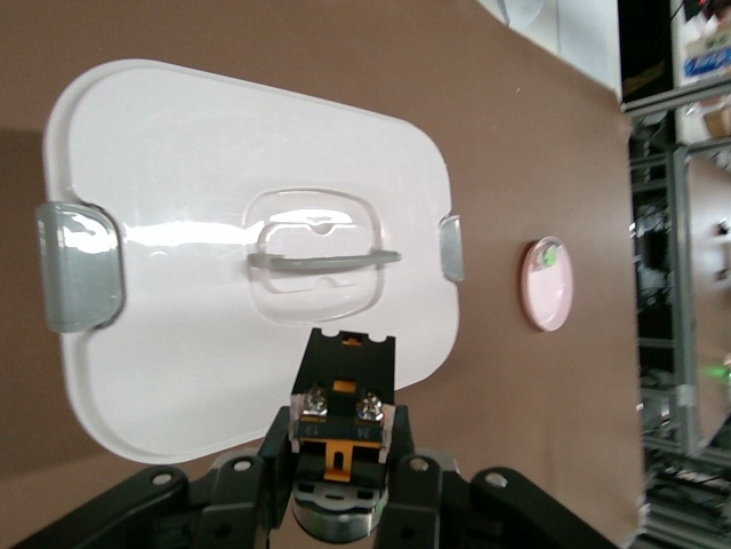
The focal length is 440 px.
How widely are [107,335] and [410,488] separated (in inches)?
7.57

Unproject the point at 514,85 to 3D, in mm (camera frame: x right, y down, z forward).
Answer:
(269, -359, 813)

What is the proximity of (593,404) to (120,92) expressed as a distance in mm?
1091

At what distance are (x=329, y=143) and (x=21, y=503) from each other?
35.0 centimetres

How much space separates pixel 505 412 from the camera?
2.509 ft

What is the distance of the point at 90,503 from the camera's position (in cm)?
10.0

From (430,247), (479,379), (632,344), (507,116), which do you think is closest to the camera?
(430,247)

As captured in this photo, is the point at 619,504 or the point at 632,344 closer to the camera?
the point at 619,504

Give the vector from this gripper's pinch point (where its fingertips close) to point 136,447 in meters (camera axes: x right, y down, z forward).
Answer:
(-0.116, 0.029, 0.074)

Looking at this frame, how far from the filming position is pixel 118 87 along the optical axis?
236mm

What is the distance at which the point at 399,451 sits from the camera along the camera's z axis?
0.422 ft

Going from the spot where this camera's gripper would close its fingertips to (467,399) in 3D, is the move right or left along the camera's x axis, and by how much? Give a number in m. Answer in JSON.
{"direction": "right", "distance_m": 0.165}

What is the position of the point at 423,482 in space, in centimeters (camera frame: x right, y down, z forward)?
(1.4, 5.1, 11.0)

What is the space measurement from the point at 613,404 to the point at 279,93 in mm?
1133

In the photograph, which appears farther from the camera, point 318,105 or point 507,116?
point 507,116

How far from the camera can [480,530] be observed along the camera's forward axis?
0.343 ft

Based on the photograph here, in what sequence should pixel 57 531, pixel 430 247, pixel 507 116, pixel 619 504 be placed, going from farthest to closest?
pixel 619 504 → pixel 507 116 → pixel 430 247 → pixel 57 531

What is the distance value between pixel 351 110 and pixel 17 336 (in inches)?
11.91

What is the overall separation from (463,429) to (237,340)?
503 millimetres

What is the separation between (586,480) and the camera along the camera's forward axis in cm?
98.3

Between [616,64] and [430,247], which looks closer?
[430,247]

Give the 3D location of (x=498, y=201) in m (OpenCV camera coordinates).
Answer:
(0.224, -0.134, 0.764)

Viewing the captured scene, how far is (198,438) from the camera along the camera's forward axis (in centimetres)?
26.0

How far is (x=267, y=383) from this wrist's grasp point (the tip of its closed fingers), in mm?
141

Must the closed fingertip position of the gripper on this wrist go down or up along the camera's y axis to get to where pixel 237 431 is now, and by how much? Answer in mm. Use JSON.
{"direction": "down", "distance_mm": 33}

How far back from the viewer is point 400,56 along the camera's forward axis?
0.61 meters

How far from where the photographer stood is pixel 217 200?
27.3cm
